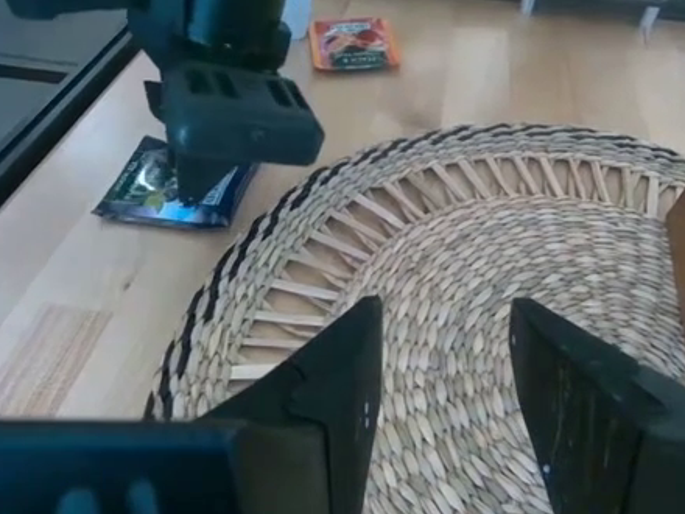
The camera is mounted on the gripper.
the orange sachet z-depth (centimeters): 38.4
